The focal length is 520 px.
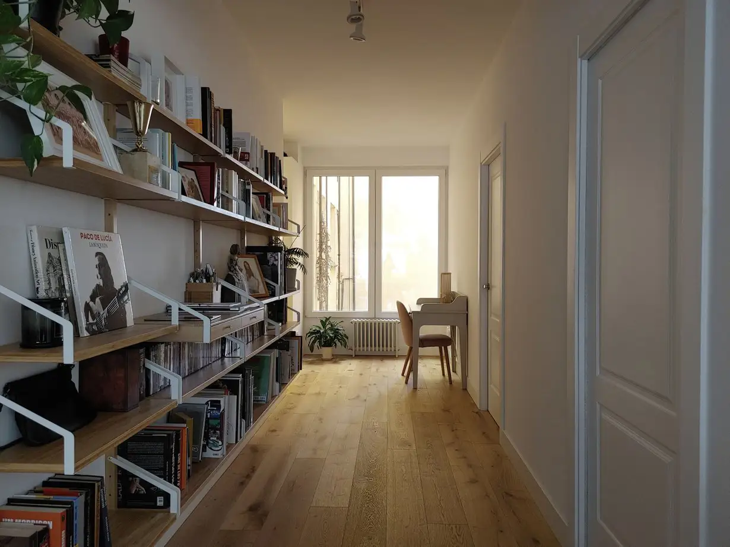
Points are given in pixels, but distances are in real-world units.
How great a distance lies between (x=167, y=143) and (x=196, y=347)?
107cm

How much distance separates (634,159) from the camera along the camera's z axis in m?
1.73

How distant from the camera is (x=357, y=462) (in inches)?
127

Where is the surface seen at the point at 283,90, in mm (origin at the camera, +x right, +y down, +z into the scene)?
(-761, -1709, 4875)

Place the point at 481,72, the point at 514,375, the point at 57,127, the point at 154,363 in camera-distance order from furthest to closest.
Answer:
1. the point at 481,72
2. the point at 514,375
3. the point at 154,363
4. the point at 57,127

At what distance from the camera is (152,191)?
5.91 feet

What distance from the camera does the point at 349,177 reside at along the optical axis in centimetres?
721

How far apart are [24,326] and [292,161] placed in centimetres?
533

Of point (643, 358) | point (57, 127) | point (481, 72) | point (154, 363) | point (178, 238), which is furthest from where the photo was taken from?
point (481, 72)

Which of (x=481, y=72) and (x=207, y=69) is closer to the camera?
(x=207, y=69)

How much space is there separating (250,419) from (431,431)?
1.40 metres

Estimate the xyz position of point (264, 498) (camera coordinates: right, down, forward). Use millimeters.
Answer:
(-521, 1162, 2703)

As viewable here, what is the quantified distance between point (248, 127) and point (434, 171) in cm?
372

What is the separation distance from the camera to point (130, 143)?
6.63ft

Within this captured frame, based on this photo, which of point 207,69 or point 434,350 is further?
point 434,350

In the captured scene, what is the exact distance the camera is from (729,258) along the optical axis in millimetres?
1169

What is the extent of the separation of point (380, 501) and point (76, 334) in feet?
5.73

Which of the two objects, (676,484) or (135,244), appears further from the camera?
(135,244)

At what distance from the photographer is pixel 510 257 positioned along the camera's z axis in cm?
346

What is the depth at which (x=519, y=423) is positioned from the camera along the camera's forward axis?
315 cm

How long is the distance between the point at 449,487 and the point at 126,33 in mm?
2679

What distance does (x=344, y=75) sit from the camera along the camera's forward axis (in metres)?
4.48

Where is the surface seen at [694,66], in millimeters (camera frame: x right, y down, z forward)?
(811, -511, 1288)
